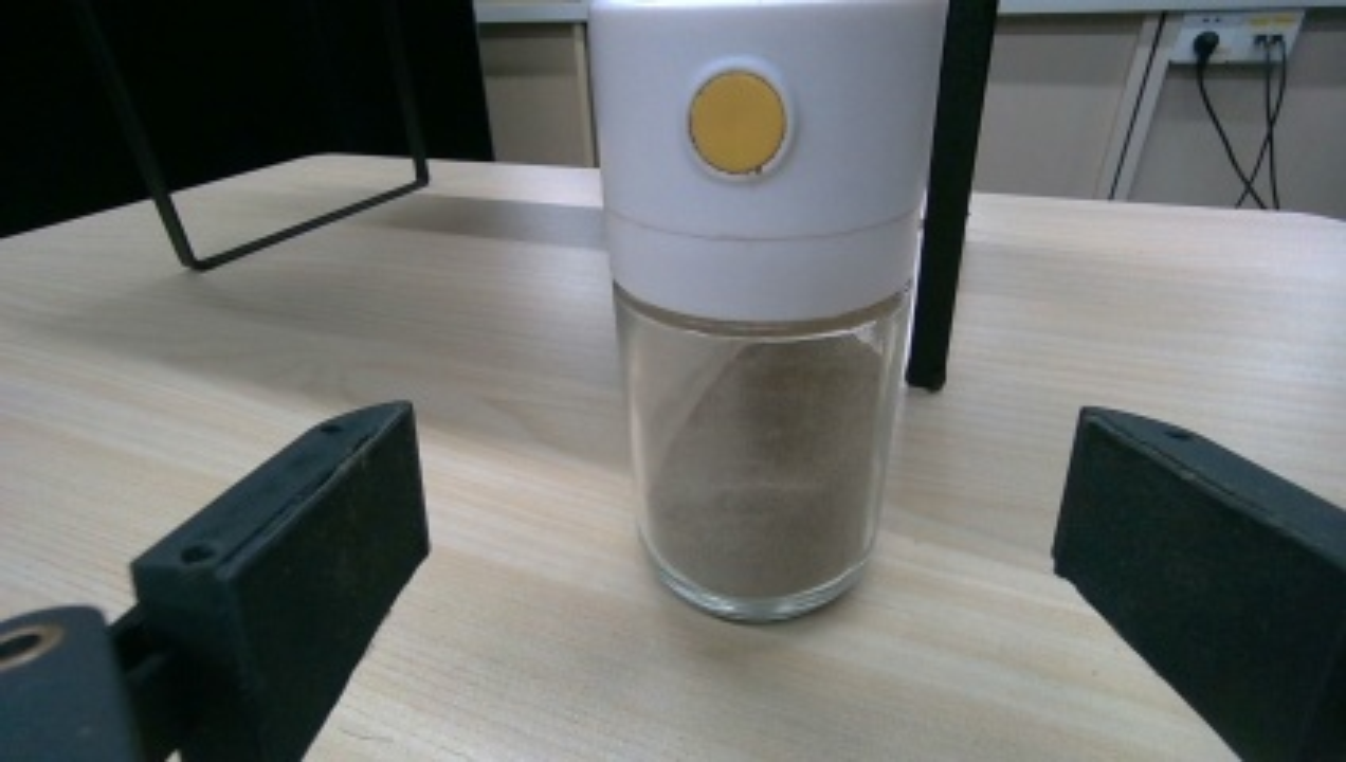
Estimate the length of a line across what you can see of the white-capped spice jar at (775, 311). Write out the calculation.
Physical size ≈ 5.8 cm
Edges: (614, 311), (906, 311)
Size in the image = 906 − 614 = 292 px
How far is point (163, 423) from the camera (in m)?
0.256
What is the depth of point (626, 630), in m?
0.168
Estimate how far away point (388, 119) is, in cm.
122.2
